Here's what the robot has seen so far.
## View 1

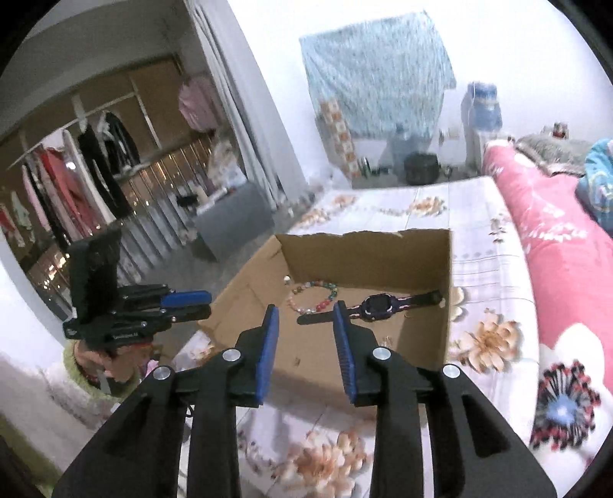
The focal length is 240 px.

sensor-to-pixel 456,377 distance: 0.06 metres
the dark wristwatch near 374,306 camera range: 0.34 metres
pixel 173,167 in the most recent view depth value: 2.34 metres
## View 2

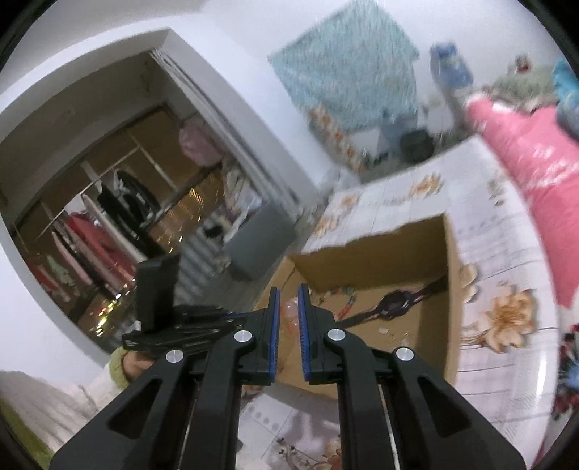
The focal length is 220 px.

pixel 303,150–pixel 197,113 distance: 1.55 metres
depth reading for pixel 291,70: 1.73 metres
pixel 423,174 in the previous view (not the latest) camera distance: 1.55 metres
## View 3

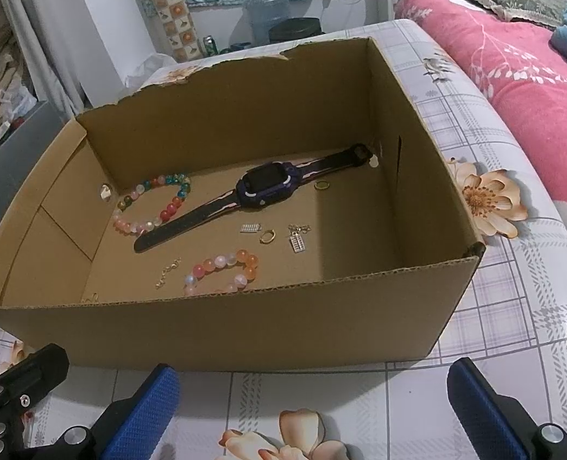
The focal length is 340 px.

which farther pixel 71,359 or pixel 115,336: pixel 71,359
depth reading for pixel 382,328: 0.14 metres
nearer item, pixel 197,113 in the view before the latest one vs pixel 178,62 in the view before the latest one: pixel 178,62 in the view before the latest one
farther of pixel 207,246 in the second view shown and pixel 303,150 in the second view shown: pixel 207,246 in the second view shown
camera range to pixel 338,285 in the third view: 0.11 metres
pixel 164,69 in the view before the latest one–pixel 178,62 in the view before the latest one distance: 0.16 metres
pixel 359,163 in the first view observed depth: 2.08 metres
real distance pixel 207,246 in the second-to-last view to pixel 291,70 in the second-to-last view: 2.28 metres
